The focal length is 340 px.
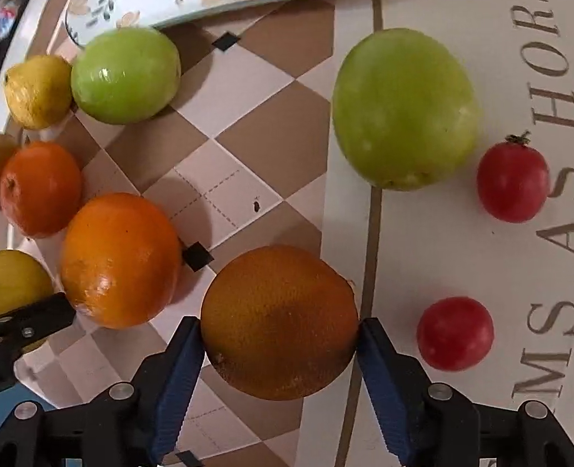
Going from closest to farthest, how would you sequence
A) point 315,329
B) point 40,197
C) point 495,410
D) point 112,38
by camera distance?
point 495,410, point 315,329, point 112,38, point 40,197

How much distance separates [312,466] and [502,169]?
14.6 cm

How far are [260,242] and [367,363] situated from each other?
69 millimetres

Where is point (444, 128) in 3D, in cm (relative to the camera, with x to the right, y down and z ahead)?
(4.4, -2.9, 8.6)

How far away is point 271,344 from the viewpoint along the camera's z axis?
0.320 ft

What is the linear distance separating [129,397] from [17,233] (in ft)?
0.76

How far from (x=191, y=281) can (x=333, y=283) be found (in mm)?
77

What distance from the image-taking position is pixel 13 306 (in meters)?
0.13

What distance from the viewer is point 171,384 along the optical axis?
3.02 inches

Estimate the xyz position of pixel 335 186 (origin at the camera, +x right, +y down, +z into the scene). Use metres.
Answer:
(0.020, -0.019, 0.138)

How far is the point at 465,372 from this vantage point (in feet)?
0.38

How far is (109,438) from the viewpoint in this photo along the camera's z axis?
0.05 m

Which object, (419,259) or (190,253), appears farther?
(190,253)

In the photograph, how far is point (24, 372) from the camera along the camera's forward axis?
20.5 centimetres

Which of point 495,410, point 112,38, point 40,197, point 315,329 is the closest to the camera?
point 495,410

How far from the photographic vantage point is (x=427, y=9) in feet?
0.42

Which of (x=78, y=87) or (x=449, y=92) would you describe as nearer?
(x=449, y=92)

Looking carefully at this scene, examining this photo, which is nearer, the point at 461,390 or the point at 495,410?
the point at 495,410

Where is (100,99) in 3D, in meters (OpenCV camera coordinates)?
(-0.081, -0.059, 0.126)

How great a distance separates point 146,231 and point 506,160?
0.14 m

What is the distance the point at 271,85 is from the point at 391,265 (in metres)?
0.10

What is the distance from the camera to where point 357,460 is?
126 millimetres

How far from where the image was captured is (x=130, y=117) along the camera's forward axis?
0.14 m
